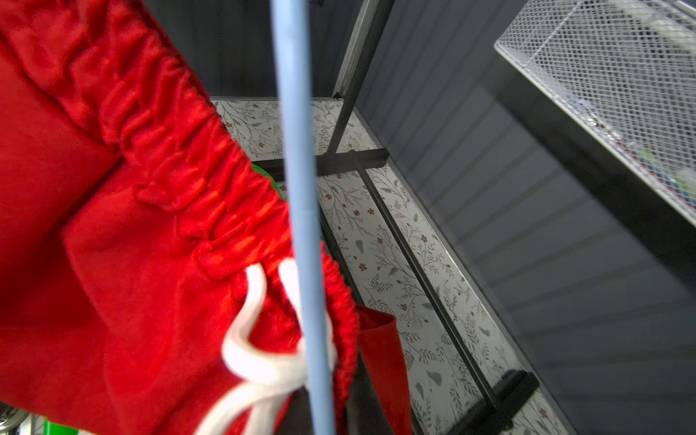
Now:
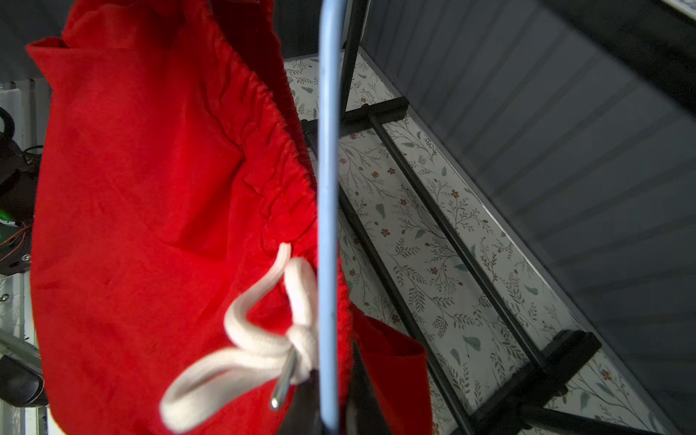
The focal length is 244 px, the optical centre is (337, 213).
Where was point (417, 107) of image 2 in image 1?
[395, 159]
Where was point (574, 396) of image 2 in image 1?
[518, 432]
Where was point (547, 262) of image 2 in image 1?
[497, 308]
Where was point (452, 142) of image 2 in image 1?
[423, 193]
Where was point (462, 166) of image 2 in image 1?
[430, 215]
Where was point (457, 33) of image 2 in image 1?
[433, 106]
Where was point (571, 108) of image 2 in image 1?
[516, 181]
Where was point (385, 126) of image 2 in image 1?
[368, 171]
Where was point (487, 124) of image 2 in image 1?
[452, 183]
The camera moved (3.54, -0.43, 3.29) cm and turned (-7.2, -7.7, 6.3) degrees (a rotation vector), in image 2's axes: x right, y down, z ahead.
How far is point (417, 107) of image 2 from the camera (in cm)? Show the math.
In image 1: (395, 159)
Lens distortion: small
With the camera's turn undone = (395, 159) rotated by (7.2, 7.7, -6.3) degrees = (425, 114)
Disparity in x = 425 - 417 = 8 px, too small to triangulate
Depth ~ 65.5 cm
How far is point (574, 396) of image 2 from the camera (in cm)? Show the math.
In image 1: (518, 432)
Lens distortion: small, but non-square pixels can throw off triangulation
Depth ~ 38.2 cm
